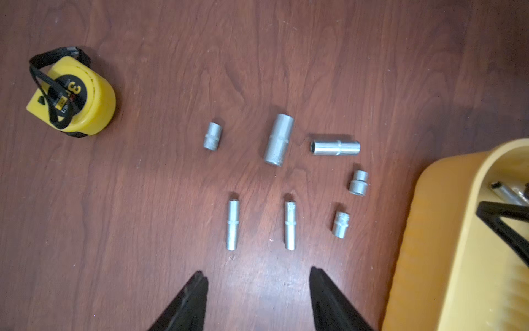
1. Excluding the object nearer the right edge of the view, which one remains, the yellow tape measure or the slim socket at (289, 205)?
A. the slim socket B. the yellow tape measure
B
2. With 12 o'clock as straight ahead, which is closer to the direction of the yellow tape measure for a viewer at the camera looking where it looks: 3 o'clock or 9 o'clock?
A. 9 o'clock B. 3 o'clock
A
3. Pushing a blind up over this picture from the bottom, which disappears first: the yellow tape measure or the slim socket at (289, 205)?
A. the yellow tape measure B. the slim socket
B
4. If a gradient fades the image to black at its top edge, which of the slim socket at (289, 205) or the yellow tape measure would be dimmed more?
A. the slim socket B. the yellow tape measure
B
